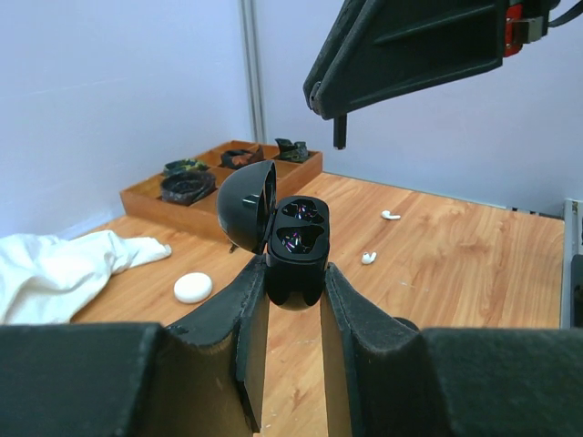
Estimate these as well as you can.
how far between the point at [279, 219] and the point at [74, 71]
In mm, please.
639 mm
From the viewpoint of this shot, is the point at [279, 219] under 200 mm away?
yes
please estimate depth for the point at [74, 71]
In mm, please.
583 mm
Which is closer to where the photo was taken from, the point at [466, 144] or the point at [483, 18]?
the point at [483, 18]
how about the point at [218, 100], is it farther than 1000 mm from the camera
no
Is the separation between the point at [7, 270] and the camera under 300 mm?
no
Along the viewing direction, how far away is the point at [384, 153] in mm?
830 mm
